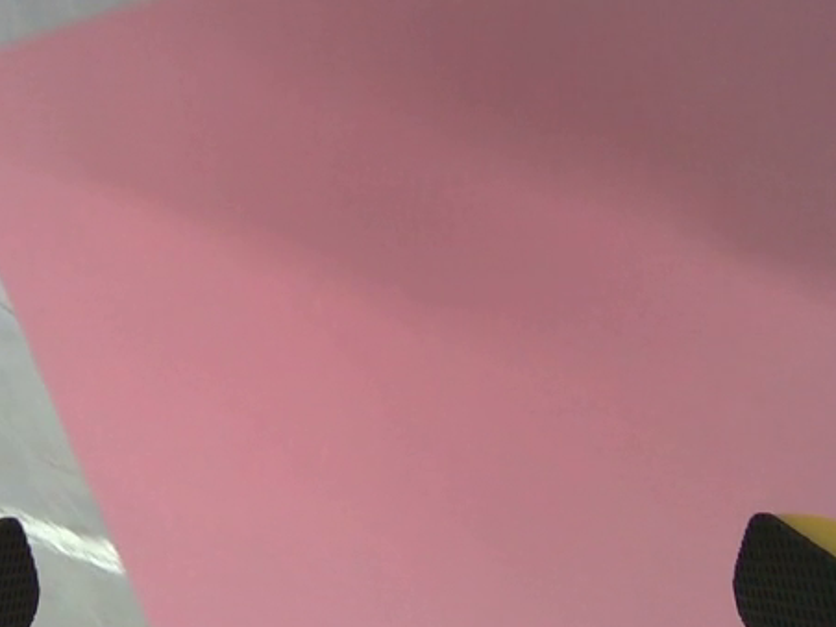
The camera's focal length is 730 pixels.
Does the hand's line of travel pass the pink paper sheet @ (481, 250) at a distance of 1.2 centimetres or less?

no

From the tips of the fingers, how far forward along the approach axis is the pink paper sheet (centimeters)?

5.7 centimetres forward.

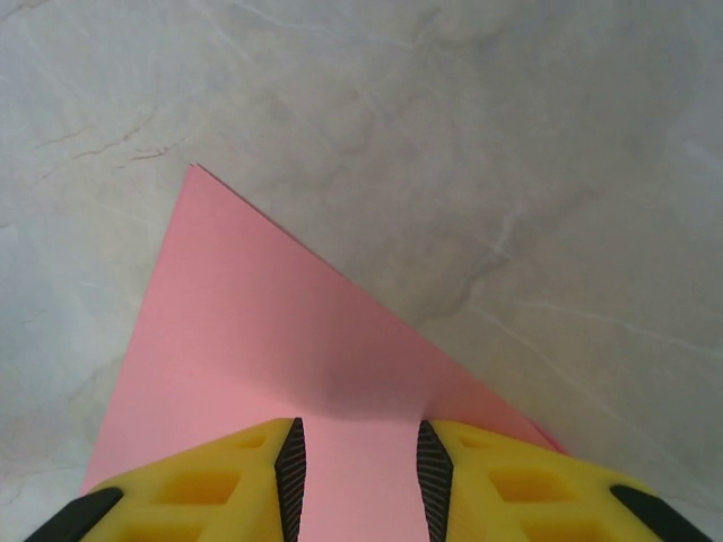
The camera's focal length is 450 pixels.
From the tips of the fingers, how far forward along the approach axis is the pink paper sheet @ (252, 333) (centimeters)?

1.7 centimetres forward.

